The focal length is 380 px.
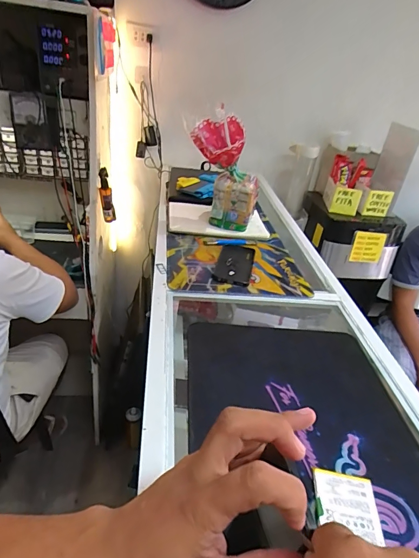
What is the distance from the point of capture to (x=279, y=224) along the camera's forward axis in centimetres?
126.1

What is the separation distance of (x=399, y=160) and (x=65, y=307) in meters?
1.226

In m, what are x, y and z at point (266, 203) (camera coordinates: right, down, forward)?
(0.179, -0.238, 1.188)

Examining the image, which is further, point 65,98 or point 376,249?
point 376,249

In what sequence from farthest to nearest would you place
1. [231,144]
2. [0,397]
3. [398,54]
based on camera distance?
[398,54]
[0,397]
[231,144]

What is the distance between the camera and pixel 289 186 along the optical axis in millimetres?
1441

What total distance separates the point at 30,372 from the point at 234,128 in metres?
0.919

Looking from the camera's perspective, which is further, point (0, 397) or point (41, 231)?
point (41, 231)

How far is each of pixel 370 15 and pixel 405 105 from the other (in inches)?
14.02

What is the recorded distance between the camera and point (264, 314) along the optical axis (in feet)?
3.237

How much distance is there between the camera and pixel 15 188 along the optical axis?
143.9 cm

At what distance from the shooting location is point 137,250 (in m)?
1.680

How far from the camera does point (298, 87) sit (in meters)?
1.410

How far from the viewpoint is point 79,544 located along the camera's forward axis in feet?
0.826

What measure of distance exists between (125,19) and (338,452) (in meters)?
1.322

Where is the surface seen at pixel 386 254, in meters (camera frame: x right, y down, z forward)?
(0.639, -0.087, 1.369)

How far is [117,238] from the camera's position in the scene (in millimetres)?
1669

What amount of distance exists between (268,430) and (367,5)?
163.1 cm

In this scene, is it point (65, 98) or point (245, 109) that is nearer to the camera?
point (65, 98)

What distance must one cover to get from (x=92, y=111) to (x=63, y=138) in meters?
0.216

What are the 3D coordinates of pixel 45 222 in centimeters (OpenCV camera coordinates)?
(-67.3, -23.2, 155.2)

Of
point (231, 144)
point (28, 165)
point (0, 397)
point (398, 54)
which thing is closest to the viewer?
point (231, 144)

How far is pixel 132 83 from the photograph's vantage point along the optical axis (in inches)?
52.42
